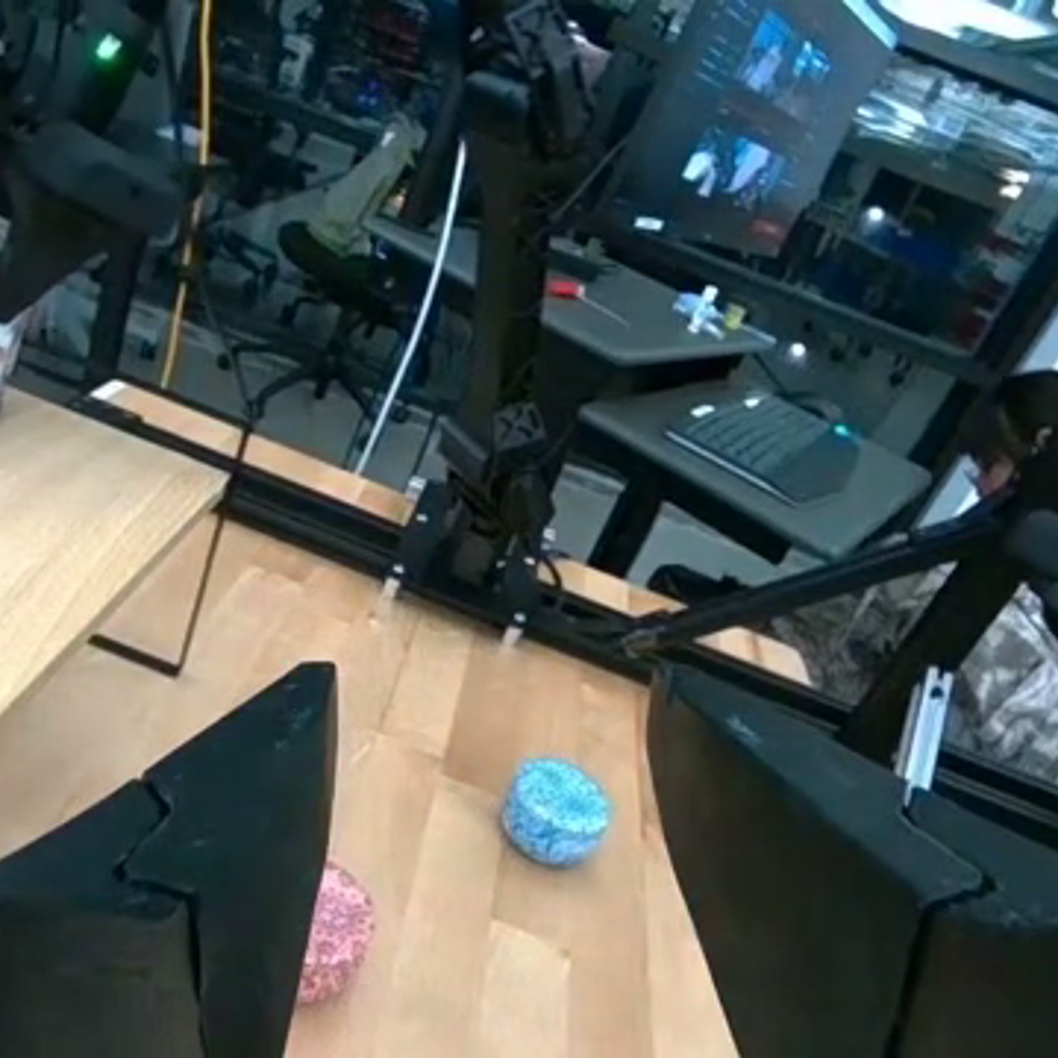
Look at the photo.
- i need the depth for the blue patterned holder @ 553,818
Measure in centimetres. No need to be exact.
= 56
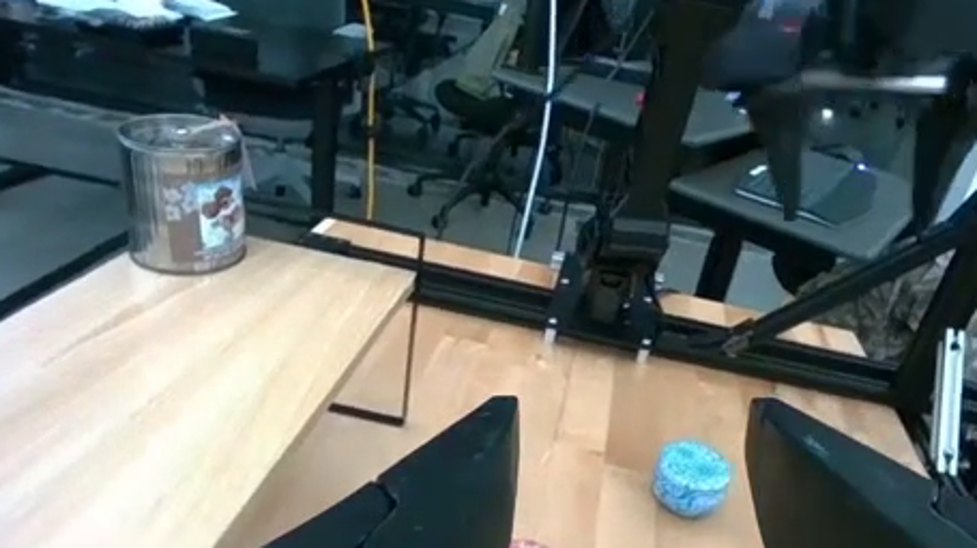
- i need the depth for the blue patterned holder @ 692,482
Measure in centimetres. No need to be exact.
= 56
